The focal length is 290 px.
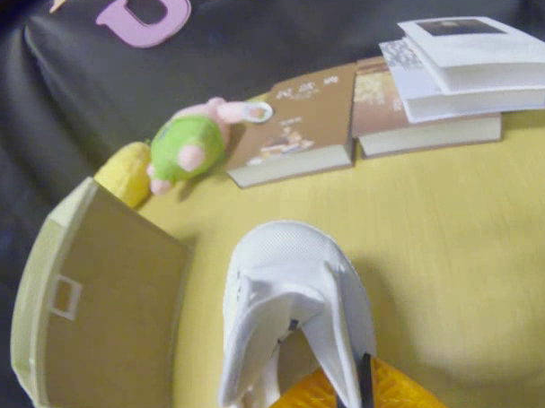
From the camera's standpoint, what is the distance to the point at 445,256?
0.682 ft

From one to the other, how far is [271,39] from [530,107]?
2.185 ft

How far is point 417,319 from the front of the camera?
0.187 meters

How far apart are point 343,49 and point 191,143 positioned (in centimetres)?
50.7

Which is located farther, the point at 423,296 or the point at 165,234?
the point at 165,234

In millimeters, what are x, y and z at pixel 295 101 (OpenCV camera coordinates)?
(27, -192, 458)

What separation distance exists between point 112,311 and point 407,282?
0.289 meters

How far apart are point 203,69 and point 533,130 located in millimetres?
839

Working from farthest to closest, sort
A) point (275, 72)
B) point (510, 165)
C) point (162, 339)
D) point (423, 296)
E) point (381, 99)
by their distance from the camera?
point (275, 72) > point (381, 99) > point (162, 339) > point (510, 165) > point (423, 296)

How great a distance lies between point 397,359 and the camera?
174 millimetres

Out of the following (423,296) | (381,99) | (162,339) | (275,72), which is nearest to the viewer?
(423,296)

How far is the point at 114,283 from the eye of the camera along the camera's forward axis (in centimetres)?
27.1

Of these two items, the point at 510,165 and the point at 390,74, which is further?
the point at 390,74

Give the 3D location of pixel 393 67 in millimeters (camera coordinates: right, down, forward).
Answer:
(139, -214, 328)

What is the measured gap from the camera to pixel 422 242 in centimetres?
22.8

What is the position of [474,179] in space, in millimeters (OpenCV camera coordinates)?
(195, -35, 242)

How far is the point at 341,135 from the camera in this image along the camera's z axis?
32.5cm

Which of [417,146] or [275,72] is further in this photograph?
[275,72]

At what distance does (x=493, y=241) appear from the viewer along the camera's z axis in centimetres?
19.2

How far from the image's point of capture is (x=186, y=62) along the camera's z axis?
2.533 feet

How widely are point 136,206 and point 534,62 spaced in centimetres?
70.8

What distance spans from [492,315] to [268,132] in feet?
1.234

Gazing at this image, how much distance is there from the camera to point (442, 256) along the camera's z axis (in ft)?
0.689
